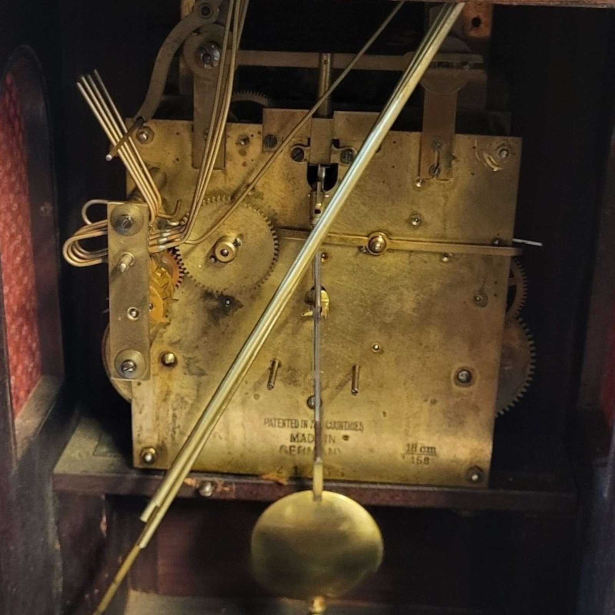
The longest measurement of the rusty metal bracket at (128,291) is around 2.5 in.
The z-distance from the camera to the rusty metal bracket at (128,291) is 19.8 in.
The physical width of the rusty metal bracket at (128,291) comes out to 0.6 in.
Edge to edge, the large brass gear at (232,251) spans 1.5 in.
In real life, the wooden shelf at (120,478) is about 8.1 in long.
